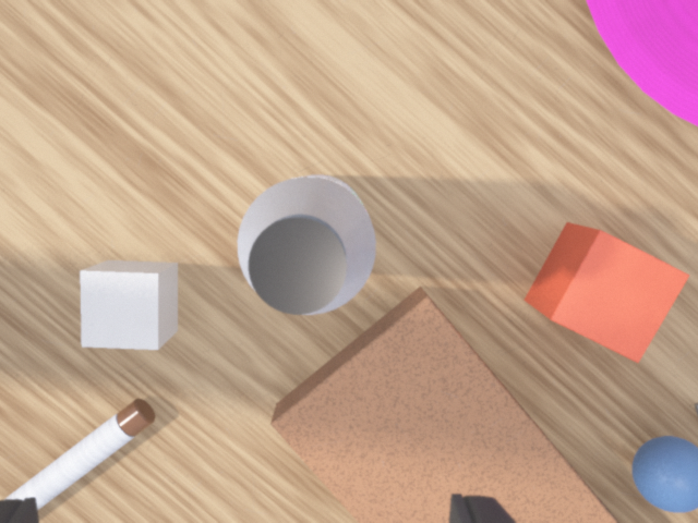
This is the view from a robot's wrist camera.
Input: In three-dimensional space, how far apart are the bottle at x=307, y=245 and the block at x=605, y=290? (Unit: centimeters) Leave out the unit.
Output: 18
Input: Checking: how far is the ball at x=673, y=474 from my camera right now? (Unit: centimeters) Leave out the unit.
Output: 35
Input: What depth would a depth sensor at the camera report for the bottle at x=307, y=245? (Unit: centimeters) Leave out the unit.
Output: 20
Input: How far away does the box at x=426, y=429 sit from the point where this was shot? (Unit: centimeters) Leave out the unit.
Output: 35
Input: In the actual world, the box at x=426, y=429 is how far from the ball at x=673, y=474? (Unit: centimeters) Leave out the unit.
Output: 13
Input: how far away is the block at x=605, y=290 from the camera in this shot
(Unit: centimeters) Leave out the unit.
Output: 32
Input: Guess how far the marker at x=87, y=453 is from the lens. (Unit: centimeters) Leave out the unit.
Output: 36
